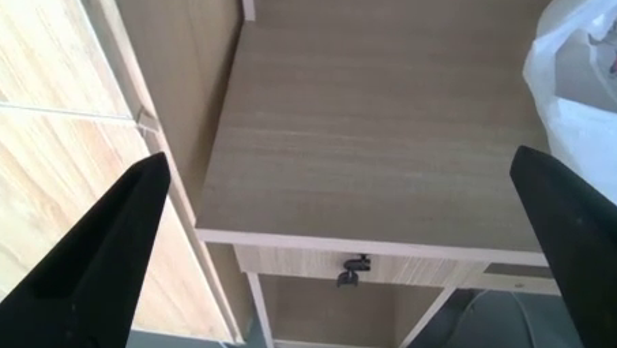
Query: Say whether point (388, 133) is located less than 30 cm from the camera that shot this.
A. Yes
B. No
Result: B
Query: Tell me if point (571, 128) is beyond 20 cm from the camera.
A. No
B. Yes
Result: B
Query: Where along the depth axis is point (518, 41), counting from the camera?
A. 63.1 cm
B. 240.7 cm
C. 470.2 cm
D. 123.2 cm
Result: A
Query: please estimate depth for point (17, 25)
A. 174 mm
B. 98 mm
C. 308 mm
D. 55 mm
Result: C
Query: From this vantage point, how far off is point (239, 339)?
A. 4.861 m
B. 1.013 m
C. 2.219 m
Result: B
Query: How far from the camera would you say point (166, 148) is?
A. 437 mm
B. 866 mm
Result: A
